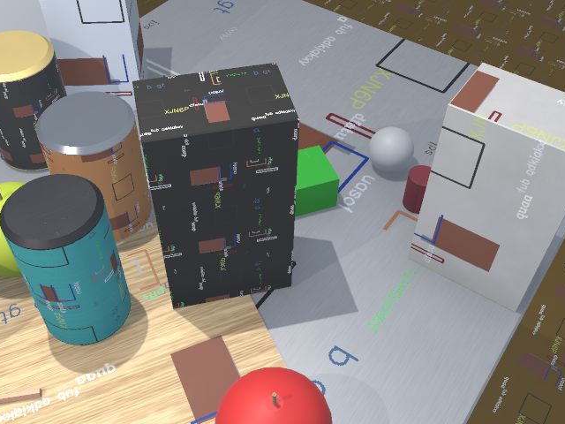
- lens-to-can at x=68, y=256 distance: 41.0 cm
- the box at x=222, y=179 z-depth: 41.9 cm
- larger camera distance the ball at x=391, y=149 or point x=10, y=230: the ball at x=391, y=149
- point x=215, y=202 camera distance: 43.4 cm
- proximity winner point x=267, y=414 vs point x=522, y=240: point x=267, y=414
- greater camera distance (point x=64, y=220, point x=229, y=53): point x=229, y=53
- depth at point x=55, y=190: 42.7 cm
